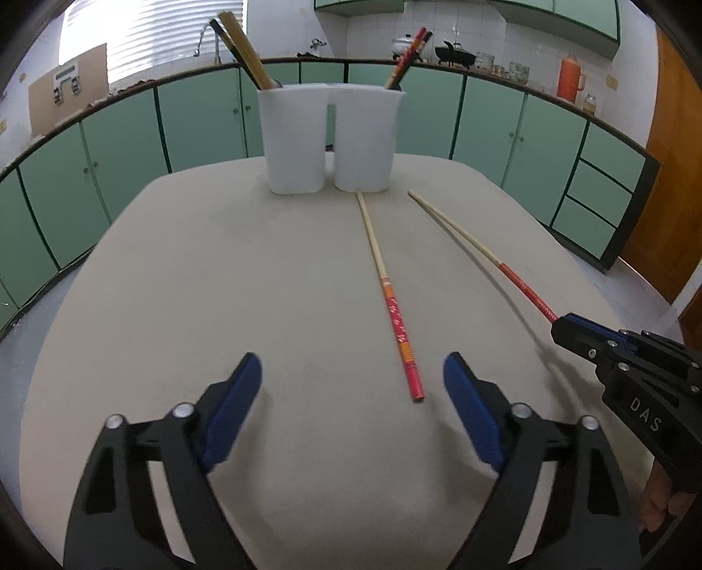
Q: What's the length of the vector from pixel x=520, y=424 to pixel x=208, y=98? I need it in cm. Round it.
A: 164 centimetres
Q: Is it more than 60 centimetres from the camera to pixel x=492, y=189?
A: No
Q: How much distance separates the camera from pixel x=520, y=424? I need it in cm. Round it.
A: 6 centimetres
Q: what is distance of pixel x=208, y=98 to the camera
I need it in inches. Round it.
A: 40 inches
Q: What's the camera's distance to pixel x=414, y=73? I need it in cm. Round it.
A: 125 centimetres
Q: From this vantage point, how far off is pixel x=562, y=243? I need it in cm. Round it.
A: 120 centimetres
